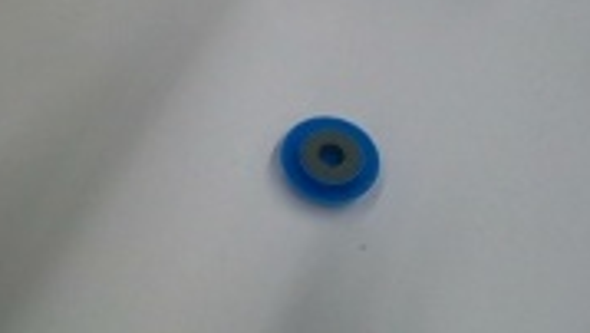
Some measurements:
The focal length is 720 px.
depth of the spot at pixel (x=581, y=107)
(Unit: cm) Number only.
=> 24.2
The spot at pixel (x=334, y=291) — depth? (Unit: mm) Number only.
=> 200
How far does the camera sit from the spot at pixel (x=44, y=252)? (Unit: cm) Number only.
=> 19.7
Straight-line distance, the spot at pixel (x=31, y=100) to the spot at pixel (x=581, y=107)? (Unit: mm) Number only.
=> 179
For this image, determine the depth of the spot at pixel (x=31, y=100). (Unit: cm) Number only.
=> 22.0
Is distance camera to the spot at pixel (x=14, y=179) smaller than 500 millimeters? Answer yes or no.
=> Yes
